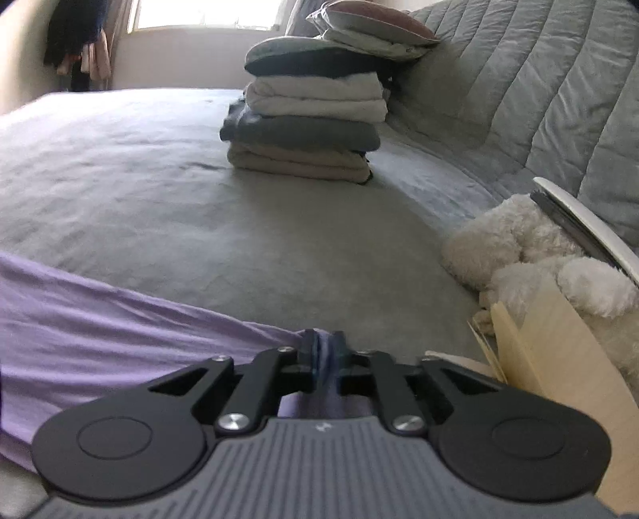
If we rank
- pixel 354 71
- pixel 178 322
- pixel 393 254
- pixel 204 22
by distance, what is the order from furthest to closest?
pixel 204 22 > pixel 354 71 > pixel 393 254 > pixel 178 322

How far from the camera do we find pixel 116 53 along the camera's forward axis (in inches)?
62.09

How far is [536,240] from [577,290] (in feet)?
0.29

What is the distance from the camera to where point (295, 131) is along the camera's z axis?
1.079ft

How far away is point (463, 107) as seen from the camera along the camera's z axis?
1.996ft

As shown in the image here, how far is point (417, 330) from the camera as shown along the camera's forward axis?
0.616ft

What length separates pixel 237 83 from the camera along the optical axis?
2018 mm

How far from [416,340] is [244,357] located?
10.6 cm

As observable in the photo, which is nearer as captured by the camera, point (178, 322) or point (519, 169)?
point (178, 322)

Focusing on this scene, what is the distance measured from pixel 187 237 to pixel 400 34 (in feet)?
3.28

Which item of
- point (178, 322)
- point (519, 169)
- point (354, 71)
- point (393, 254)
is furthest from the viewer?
point (519, 169)

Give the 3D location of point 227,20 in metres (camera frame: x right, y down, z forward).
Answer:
(-0.786, -2.021, 1.749)

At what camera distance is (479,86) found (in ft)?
1.83

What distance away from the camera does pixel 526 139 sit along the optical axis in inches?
16.69

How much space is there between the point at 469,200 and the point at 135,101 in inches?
41.71

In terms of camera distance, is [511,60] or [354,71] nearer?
[354,71]

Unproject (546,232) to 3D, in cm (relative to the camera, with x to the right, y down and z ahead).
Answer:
(21.6, -3.1, 22.7)

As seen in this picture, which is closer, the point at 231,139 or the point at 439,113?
the point at 231,139

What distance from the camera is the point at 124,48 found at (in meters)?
1.58

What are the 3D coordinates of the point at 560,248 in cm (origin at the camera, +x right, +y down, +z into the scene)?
(21.8, -1.4, 21.0)

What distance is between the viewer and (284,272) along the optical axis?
0.21 metres

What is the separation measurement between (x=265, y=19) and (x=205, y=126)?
2200 mm

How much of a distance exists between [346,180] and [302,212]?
0.12m
